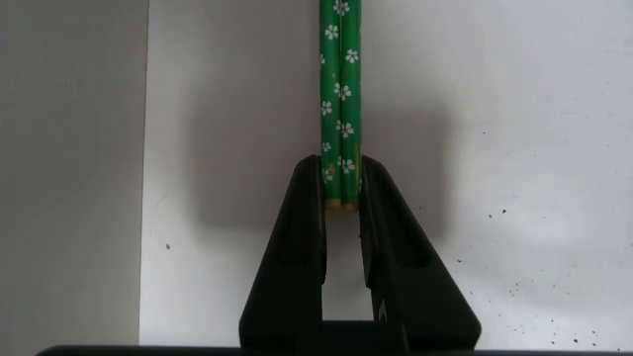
**Question:** For this image, determine the depth of the spot at (466, 227). In cm, please. Round it. Number only.
**Answer:** 15

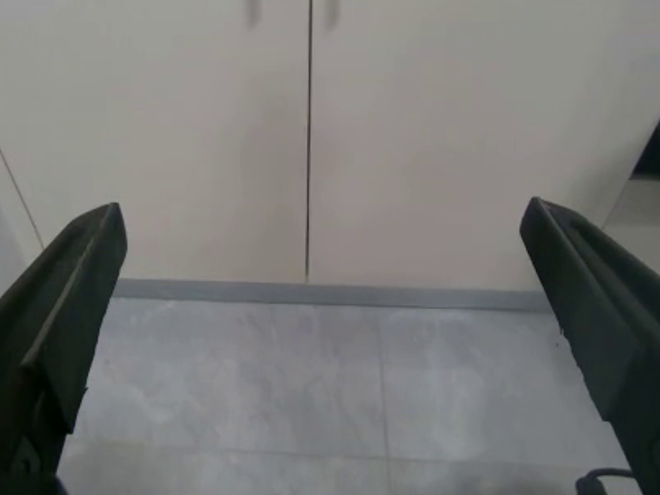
**Question:** For this image, determine the depth of the spot at (340, 347). In cm, please. Round it. Number only.
**Answer:** 88

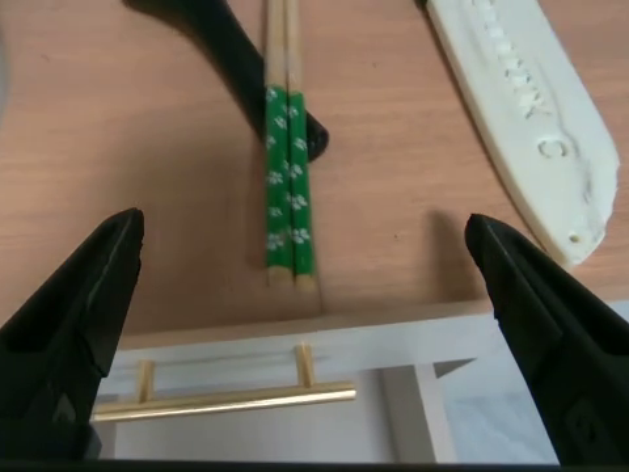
**Question:** For this image, determine the depth of the spot at (383, 450). In cm, please. Round it. Number only.
**Answer:** 52

